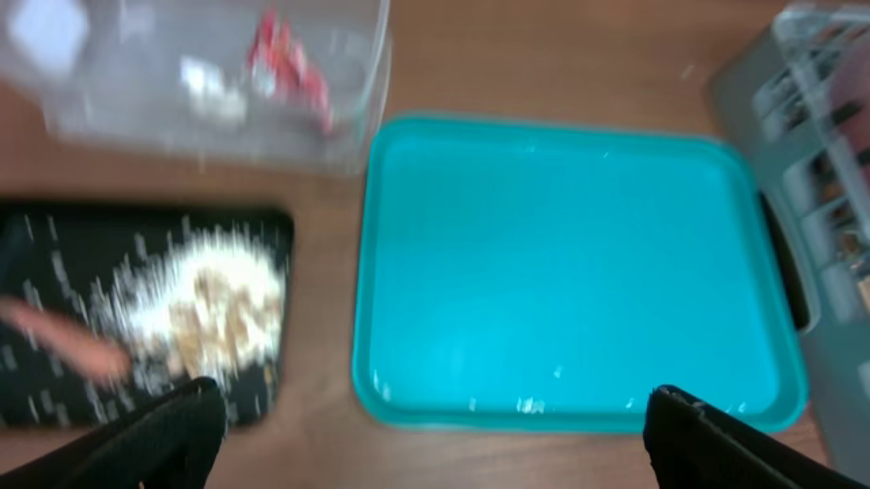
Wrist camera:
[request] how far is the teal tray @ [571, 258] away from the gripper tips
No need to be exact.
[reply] 37 cm
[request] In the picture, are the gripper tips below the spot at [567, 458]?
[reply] no
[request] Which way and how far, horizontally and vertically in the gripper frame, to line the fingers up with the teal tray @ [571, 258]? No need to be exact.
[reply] right 13 cm, down 13 cm
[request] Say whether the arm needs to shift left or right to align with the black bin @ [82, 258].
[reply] left
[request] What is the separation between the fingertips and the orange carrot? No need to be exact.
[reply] 41 cm
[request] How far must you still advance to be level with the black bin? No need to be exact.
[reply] 27 cm
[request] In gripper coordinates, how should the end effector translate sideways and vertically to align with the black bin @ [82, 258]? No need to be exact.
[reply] left 31 cm, down 11 cm
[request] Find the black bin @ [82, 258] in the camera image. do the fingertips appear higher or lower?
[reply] lower
